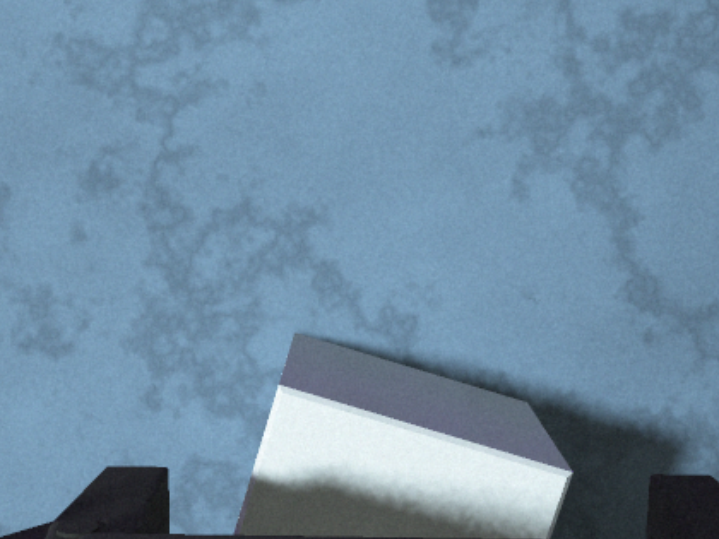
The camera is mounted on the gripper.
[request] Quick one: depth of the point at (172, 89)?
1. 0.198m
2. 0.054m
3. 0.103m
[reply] 1
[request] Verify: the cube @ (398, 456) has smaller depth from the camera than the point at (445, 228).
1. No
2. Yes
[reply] 2
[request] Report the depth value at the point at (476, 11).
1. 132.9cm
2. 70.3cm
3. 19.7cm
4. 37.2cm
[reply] 3
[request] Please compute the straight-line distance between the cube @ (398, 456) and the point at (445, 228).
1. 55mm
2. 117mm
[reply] 1
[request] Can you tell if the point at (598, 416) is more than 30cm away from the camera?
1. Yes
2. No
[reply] 2
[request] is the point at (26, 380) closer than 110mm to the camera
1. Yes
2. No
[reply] 2
